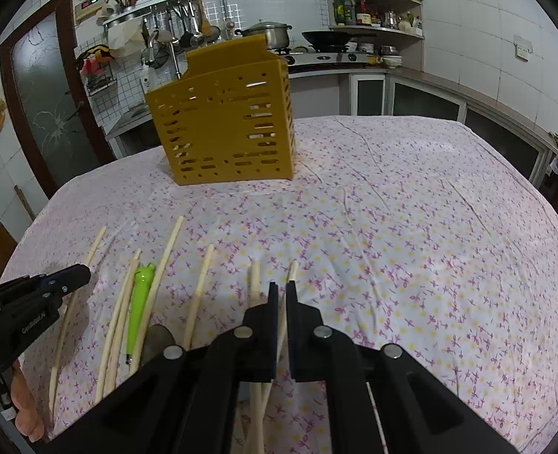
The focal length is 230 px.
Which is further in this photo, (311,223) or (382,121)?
(382,121)

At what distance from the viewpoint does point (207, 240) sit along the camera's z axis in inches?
7.81

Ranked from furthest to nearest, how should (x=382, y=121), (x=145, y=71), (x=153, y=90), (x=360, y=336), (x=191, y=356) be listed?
(x=145, y=71), (x=382, y=121), (x=153, y=90), (x=360, y=336), (x=191, y=356)

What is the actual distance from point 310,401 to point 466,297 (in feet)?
0.436

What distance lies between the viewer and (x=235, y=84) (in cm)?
18.4

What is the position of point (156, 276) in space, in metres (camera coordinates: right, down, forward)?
(-0.103, 0.042, 0.168)

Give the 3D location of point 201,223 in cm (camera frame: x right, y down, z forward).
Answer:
(-7.6, -0.4, 21.5)

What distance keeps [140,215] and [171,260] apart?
99 mm

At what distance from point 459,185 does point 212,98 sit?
0.295 meters

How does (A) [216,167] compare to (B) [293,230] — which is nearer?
(B) [293,230]

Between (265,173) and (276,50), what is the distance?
108.3 centimetres

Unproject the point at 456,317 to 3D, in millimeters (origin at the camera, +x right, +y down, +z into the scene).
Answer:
(125, 63, 114)

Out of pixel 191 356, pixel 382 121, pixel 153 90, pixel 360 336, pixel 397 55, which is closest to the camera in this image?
pixel 191 356

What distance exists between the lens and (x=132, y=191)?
28.5 centimetres

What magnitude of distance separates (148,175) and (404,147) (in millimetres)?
389

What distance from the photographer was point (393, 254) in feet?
0.529

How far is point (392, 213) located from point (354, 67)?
122.2 cm

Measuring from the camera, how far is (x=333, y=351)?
0.218 ft

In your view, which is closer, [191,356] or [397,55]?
[191,356]

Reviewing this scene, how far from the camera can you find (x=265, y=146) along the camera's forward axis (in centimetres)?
23.0

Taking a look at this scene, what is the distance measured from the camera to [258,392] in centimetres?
10.3

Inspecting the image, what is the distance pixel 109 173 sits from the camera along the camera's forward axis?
0.369 m

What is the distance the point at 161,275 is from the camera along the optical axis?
0.566ft
